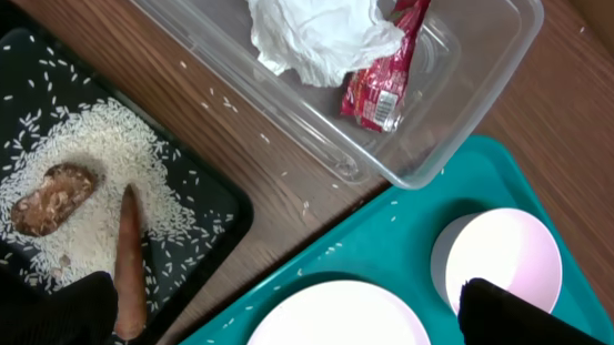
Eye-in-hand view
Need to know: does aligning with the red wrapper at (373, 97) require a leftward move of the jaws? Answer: no
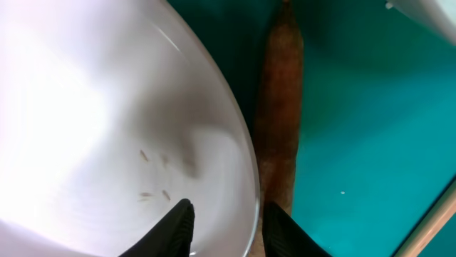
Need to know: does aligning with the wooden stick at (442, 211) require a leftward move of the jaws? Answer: no
